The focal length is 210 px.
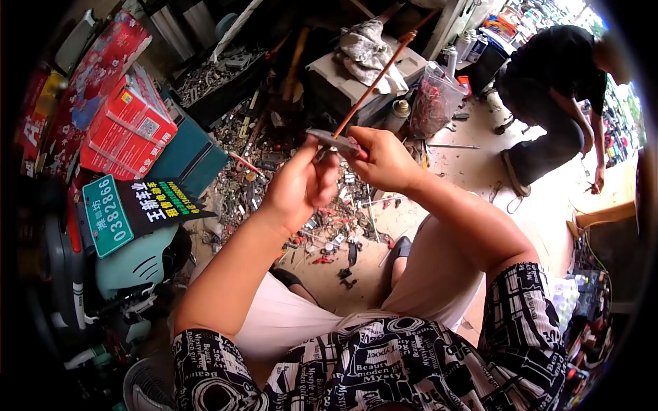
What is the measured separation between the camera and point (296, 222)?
0.26m

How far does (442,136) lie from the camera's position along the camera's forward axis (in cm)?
76.3

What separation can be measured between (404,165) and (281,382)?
322 mm

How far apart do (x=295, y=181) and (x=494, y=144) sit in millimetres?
1000

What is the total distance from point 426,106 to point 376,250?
0.51m

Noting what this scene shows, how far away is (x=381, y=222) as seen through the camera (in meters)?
0.70

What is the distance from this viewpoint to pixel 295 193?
23.8 cm

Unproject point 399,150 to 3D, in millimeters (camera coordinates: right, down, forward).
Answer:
(95, -65, 280)

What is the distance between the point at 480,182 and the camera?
0.75 m

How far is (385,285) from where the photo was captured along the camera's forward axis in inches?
26.19

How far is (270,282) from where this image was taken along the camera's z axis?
382 millimetres

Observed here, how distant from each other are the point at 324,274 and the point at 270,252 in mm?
466

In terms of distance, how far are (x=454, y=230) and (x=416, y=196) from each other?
0.254 ft

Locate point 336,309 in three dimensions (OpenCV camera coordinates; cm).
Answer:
(1.7, 38.4, 64.9)

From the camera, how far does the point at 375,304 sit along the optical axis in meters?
0.66

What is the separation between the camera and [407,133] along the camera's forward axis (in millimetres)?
743

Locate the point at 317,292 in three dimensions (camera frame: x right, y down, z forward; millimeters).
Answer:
(-46, 321, 663)

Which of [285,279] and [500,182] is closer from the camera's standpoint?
[285,279]

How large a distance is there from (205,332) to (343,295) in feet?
1.74
